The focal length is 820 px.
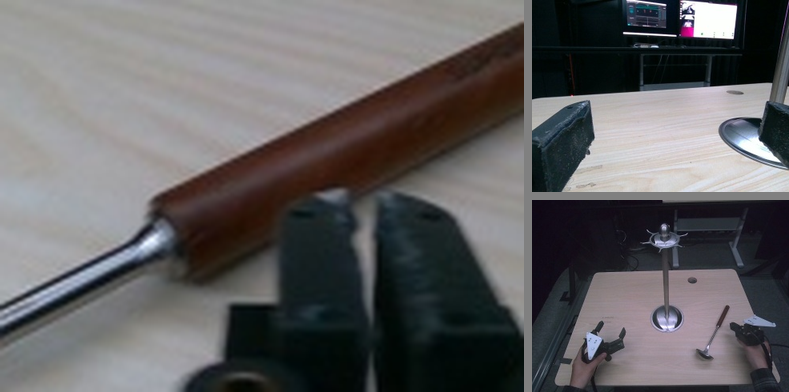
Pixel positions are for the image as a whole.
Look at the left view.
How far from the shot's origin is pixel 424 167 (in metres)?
0.179

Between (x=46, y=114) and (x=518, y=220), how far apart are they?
0.356ft

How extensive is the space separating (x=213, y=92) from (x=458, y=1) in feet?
0.232

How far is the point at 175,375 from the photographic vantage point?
0.489 feet

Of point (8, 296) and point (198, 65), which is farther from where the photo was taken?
point (198, 65)

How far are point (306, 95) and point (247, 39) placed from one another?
2.6 cm

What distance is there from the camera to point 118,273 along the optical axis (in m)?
0.151

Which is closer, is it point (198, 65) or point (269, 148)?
point (269, 148)

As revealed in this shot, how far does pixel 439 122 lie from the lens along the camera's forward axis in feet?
0.560

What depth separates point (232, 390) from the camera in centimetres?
7.0

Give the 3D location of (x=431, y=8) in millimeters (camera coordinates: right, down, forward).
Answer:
(44, -48, 212)

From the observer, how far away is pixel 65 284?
0.485ft

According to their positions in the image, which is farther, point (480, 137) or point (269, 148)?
point (480, 137)

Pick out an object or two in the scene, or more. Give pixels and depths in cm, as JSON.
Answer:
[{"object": "brown wooden handle", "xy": [405, 129], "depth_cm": 16.8}]

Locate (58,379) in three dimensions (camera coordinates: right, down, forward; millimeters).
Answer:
(-37, 33, 149)

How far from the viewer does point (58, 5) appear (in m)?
0.218

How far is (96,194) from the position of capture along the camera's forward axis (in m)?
0.177

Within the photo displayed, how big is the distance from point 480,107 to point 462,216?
0.024 metres
